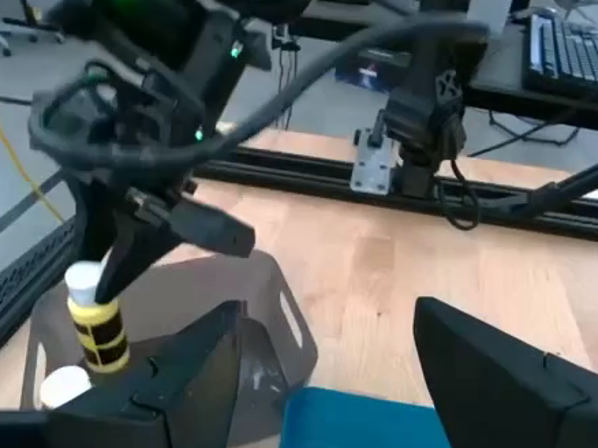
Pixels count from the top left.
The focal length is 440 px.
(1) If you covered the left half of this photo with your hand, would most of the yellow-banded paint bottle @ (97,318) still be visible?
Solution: No
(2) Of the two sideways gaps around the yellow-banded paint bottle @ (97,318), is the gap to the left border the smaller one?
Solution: Yes
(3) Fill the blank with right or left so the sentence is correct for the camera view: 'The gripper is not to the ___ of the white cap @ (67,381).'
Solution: Left
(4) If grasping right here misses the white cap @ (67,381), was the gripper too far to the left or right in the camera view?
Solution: Right
